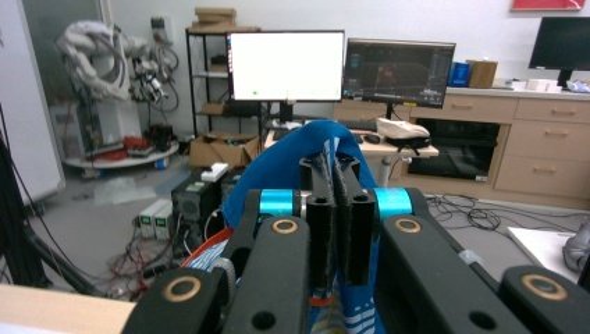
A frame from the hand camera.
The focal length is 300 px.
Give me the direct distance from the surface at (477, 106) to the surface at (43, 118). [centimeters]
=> 289.6
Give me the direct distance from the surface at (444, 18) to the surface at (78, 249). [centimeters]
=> 300.6
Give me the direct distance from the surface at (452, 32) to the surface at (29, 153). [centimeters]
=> 311.4
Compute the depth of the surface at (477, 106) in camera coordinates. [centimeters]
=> 215.0
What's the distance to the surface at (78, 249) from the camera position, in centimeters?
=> 165.8
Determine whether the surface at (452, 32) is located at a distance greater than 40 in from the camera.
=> yes
